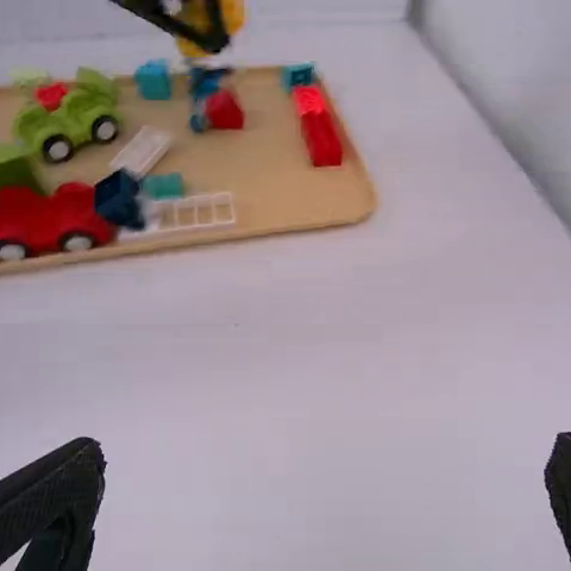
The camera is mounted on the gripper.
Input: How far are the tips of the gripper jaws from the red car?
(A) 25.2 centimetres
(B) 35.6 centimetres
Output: B
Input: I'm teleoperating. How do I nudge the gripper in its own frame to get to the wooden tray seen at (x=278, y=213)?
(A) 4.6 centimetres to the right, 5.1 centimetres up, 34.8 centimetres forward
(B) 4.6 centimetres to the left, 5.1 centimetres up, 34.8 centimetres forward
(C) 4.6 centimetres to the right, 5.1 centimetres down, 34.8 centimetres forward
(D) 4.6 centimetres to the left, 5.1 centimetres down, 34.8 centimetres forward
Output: D
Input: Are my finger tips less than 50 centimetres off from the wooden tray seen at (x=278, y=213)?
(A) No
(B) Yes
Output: B
